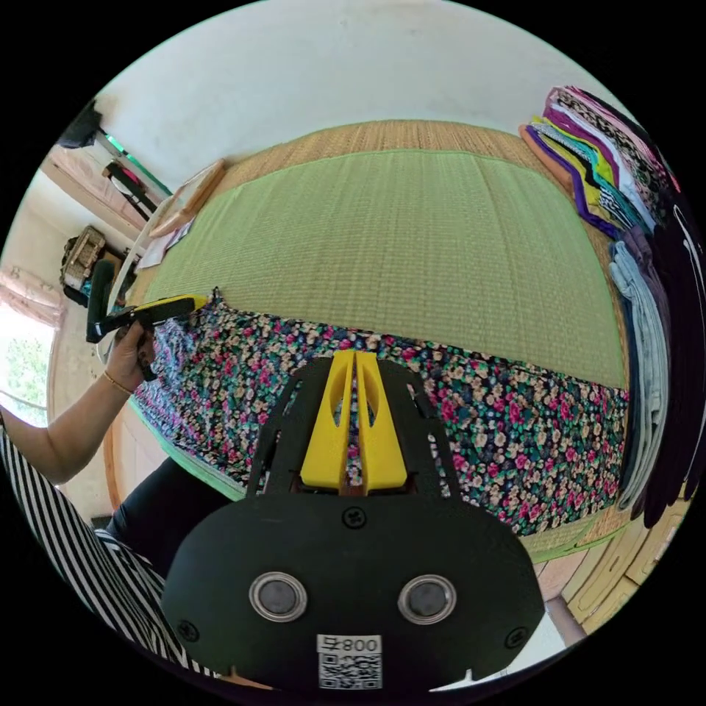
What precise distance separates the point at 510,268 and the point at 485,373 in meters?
0.13

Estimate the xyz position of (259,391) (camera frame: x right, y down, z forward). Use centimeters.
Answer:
(-10.6, 3.5, 20.9)

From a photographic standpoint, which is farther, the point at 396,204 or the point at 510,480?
the point at 396,204

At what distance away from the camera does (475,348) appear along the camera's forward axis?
0.18m

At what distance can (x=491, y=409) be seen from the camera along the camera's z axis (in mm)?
157

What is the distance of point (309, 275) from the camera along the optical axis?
24.0cm

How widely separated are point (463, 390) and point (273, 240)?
325 millimetres

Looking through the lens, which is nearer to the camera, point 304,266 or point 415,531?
point 415,531

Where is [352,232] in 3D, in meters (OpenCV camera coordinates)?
(-0.006, -0.165, 0.240)

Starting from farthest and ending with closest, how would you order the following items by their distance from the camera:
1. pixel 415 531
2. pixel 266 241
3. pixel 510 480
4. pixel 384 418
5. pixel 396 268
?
pixel 266 241 → pixel 396 268 → pixel 510 480 → pixel 384 418 → pixel 415 531

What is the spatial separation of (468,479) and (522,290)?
19.6cm

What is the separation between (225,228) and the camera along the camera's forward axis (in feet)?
1.08

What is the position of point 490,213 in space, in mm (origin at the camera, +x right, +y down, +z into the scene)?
(174, -190, 196)

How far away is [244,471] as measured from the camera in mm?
190

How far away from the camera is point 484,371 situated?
164 millimetres

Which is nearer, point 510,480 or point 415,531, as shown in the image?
point 415,531

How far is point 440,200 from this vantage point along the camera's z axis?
0.22 m

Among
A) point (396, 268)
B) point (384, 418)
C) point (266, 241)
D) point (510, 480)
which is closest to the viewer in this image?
point (384, 418)

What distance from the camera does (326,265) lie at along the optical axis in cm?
23.7

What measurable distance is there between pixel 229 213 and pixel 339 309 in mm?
399

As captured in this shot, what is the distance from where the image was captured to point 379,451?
0.07 meters

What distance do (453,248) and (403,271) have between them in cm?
6.6

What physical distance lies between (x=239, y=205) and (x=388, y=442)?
529 mm
